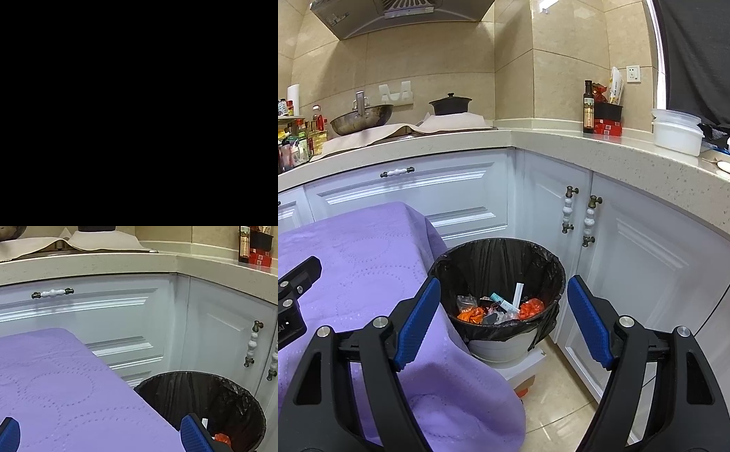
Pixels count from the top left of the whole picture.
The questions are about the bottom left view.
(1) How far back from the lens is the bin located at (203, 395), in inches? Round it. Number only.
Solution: 21
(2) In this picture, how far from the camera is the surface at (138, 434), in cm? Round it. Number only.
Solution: 26
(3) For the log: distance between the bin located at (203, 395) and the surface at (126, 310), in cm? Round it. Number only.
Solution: 37
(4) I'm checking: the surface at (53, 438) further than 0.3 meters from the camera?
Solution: no
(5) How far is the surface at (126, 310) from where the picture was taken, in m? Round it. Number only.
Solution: 0.75
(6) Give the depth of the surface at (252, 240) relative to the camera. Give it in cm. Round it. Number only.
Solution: 84
